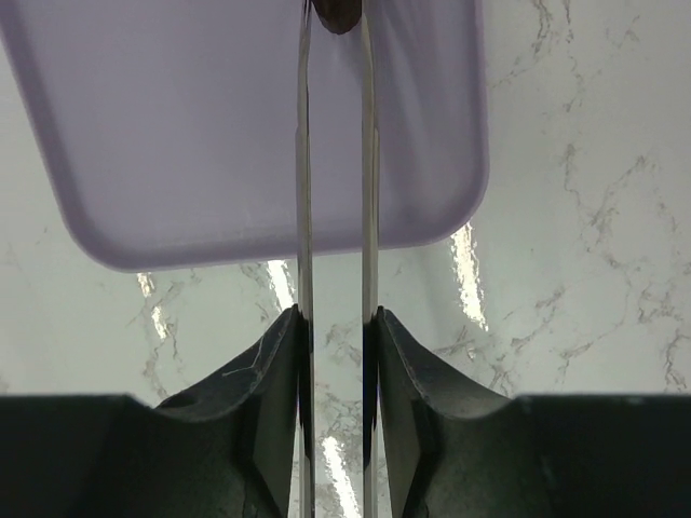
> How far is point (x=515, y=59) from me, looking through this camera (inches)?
7.3 in, roughly.
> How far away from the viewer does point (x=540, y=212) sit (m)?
Roughly 0.203 m from the viewpoint.
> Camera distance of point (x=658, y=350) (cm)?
The depth is 21.6 cm.
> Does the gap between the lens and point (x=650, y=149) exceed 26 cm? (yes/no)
no
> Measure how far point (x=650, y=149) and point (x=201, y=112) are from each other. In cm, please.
Somewhere around 21.1 cm.
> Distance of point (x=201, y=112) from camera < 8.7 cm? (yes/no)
no
